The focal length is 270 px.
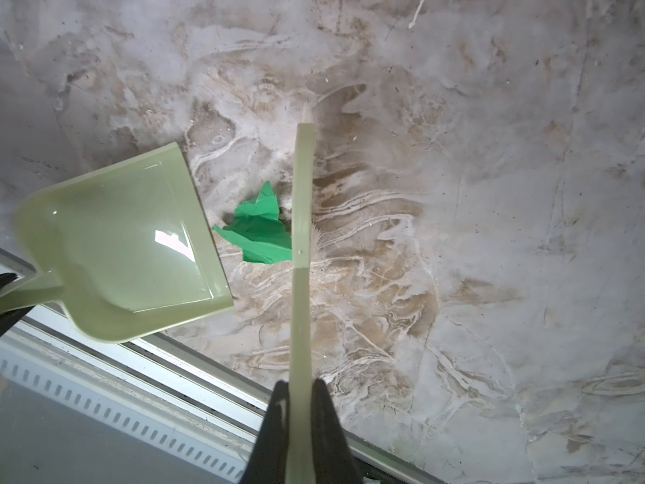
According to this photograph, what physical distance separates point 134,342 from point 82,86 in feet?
0.682

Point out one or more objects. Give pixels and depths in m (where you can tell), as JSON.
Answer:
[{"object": "green paper scrap", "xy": [260, 228], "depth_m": 0.209}, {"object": "brush", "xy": [302, 210]}]

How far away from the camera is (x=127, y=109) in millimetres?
181

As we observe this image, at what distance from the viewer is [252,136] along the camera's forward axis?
0.192 meters

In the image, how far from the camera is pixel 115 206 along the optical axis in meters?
0.194

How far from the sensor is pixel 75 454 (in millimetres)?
299

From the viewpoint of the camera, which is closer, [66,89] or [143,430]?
[66,89]

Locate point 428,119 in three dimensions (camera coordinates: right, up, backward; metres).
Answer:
(0.073, 0.080, -0.195)

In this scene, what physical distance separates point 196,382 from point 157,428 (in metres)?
0.080

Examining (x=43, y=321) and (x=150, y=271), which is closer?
(x=150, y=271)

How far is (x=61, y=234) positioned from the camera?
0.613ft

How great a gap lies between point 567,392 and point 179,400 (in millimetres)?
393

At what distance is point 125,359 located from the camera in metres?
0.257

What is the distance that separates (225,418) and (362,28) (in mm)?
355

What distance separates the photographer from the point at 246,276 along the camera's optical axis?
0.757ft

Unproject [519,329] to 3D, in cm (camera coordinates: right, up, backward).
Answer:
(17.5, -7.3, -26.0)

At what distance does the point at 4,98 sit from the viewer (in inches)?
6.85

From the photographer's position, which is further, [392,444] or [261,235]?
[392,444]
